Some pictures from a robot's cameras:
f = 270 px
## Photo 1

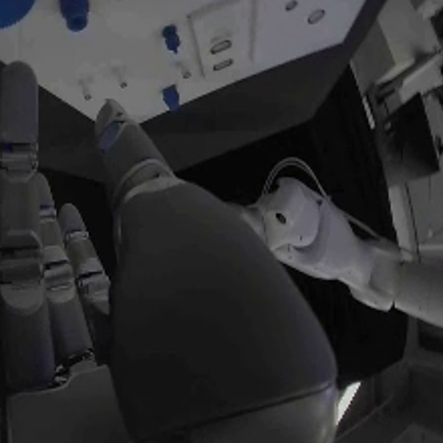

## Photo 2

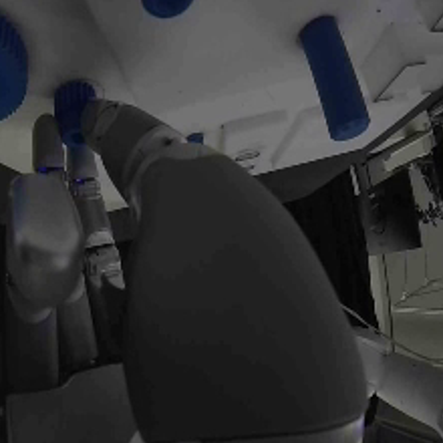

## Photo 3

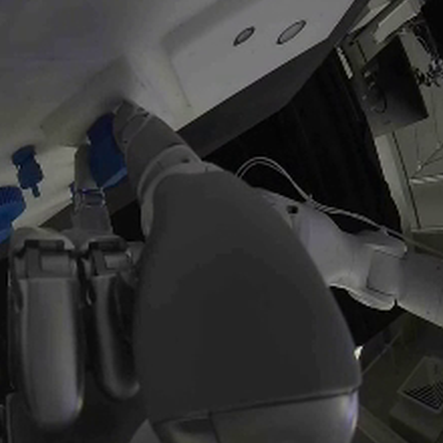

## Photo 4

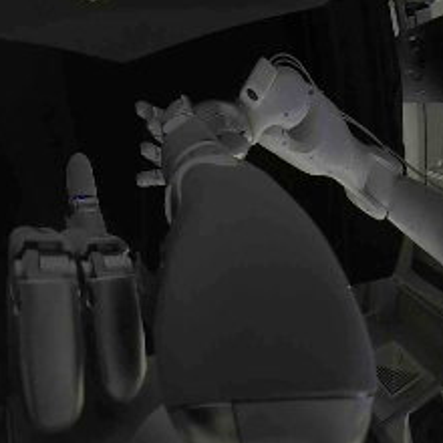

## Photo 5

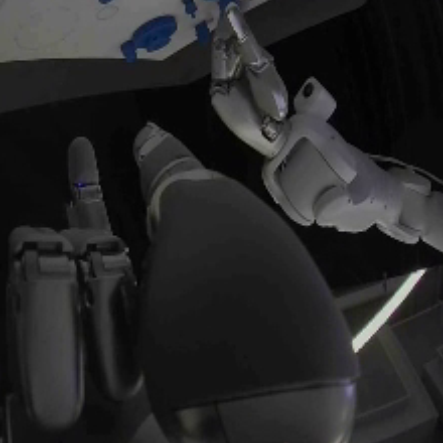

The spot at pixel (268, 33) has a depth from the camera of fifty-nine centimetres.
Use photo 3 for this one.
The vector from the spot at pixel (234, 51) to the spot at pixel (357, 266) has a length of forty-six centimetres.
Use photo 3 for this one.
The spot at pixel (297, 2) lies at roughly thirteen centimetres from the camera.
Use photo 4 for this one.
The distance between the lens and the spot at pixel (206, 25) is fifty-eight centimetres.
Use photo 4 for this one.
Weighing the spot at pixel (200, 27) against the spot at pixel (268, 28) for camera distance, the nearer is the spot at pixel (200, 27).
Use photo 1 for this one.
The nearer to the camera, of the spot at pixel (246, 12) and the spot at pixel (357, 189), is the spot at pixel (246, 12).
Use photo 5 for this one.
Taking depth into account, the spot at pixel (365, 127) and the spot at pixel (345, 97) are nineteen centimetres apart.
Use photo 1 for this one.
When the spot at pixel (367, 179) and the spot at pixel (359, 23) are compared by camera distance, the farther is the spot at pixel (367, 179).
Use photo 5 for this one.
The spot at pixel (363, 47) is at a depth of one hundred twenty-one centimetres.
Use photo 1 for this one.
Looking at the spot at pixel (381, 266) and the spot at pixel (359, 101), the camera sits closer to the spot at pixel (381, 266).
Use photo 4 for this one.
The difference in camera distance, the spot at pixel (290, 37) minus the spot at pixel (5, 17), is ninety-nine centimetres.
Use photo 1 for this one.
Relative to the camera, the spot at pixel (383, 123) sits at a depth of one hundred forty-eight centimetres.
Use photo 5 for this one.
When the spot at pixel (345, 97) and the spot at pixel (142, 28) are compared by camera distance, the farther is the spot at pixel (345, 97).
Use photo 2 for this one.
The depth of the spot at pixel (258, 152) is twenty-six centimetres.
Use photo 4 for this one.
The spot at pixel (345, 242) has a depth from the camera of one hundred forty centimetres.
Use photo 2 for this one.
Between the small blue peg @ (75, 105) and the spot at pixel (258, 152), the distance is eighteen centimetres.
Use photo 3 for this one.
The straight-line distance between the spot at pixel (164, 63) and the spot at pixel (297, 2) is eight centimetres.
